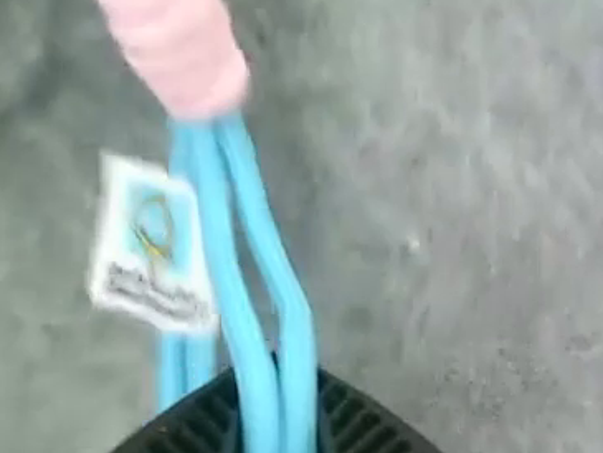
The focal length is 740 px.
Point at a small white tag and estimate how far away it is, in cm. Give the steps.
Pixel: (149, 263)
Edge pixels: (149, 322), (167, 173)
Span in the image = sqrt((167 - 149)^2 + (322 - 173)^2) = 150 px
True span: about 3.3 cm
Depth = focal length * true span / span in the image = 740 * 3.3 / 150 = 16.3 cm
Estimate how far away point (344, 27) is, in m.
0.191
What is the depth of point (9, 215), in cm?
15.6
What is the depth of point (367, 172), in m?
0.189
